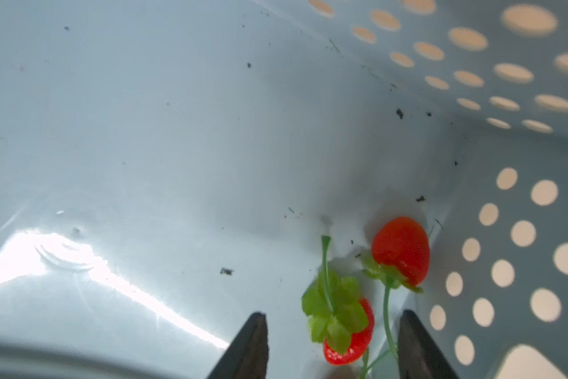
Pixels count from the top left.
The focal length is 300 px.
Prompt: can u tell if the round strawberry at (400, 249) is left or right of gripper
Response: The answer is right.

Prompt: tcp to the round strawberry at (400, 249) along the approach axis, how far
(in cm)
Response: Estimated 3.8 centimetres.

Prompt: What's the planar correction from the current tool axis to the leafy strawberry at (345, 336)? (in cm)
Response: It's 0.8 centimetres to the right and 2.4 centimetres down.

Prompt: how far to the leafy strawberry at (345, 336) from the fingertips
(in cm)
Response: That's about 3.0 centimetres.

